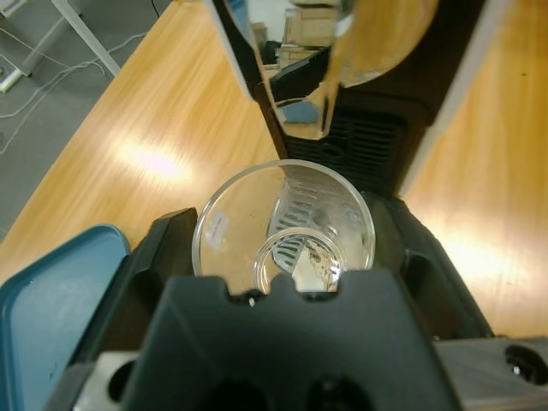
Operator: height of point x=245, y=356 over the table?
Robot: approx. 0.168 meters
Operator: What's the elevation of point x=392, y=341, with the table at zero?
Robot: approx. 0.163 meters
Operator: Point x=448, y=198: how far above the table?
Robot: approx. 0.000 meters
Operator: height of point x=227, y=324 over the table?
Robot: approx. 0.166 meters
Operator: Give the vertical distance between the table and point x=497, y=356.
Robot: approx. 0.156 meters
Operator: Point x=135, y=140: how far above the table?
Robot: approx. 0.000 meters
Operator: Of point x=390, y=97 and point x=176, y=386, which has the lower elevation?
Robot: point x=390, y=97
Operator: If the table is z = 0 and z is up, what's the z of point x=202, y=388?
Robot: approx. 0.171 meters
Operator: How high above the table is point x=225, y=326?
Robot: approx. 0.166 meters
